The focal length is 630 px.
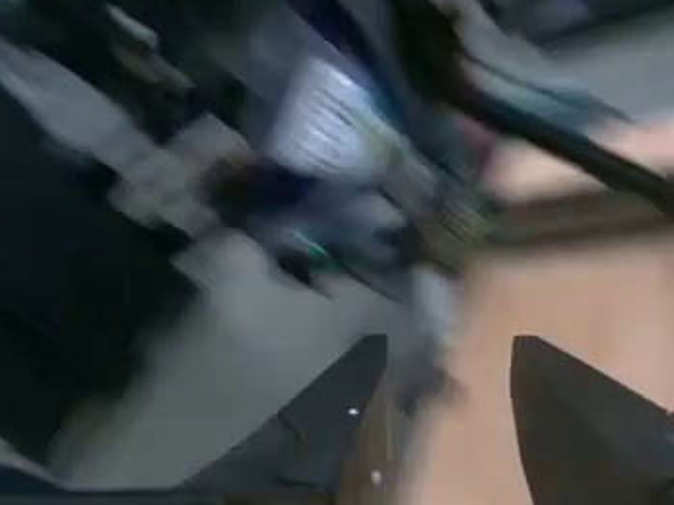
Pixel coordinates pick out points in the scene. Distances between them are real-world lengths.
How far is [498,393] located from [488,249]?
0.183m

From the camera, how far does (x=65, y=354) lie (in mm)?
2271

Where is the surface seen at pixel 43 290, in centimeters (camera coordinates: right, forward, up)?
(-97.7, 220.9, -12.8)

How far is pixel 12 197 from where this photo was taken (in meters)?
2.133

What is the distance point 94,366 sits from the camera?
7.725ft

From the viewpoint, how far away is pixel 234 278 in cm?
265.4

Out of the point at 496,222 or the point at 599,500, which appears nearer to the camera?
the point at 599,500

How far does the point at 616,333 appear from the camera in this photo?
494 millimetres

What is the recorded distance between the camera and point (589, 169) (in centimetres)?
54.0

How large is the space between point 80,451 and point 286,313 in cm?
87.2

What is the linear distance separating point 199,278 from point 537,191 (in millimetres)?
2249

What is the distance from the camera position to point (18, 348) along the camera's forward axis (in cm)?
215.2

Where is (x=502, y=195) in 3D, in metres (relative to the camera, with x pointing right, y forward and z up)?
(0.183, 0.679, 0.063)

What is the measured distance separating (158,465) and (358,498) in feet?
7.026

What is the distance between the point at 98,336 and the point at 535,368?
2459mm

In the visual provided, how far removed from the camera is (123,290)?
244.2 cm

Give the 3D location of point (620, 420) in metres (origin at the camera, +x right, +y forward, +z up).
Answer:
(0.033, 0.070, -0.020)

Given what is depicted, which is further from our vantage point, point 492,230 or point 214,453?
point 214,453

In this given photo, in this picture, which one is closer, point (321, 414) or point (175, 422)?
point (321, 414)

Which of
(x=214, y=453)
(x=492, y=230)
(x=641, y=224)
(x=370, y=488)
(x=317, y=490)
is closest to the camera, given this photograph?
(x=317, y=490)

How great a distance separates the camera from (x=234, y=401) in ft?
6.768

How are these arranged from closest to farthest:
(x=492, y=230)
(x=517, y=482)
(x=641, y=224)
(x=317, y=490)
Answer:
(x=317, y=490)
(x=517, y=482)
(x=641, y=224)
(x=492, y=230)

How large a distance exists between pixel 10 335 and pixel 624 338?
2.092 meters
